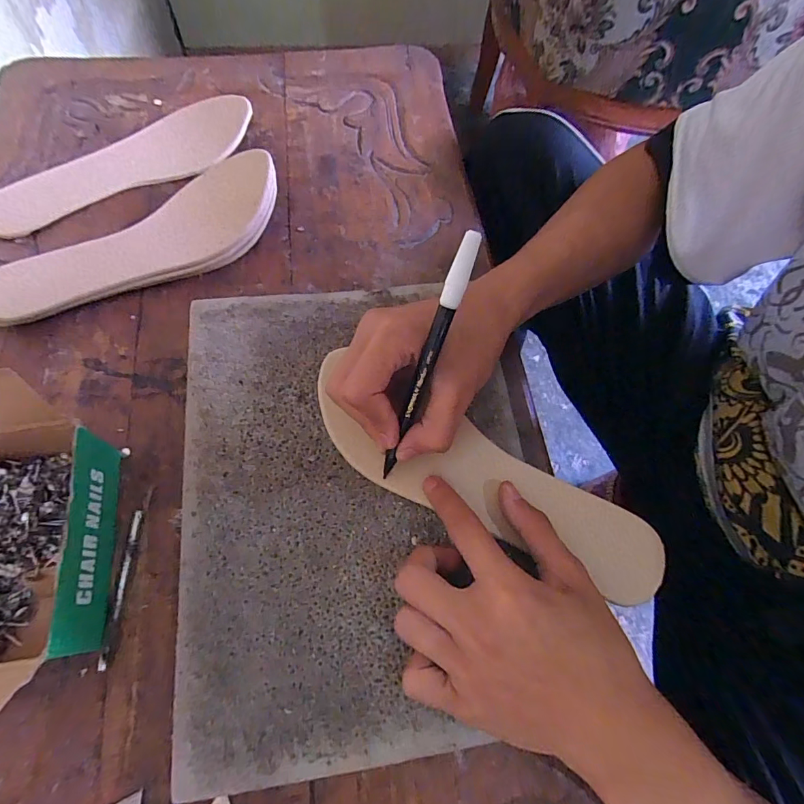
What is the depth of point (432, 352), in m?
0.234
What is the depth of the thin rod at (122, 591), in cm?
25.3
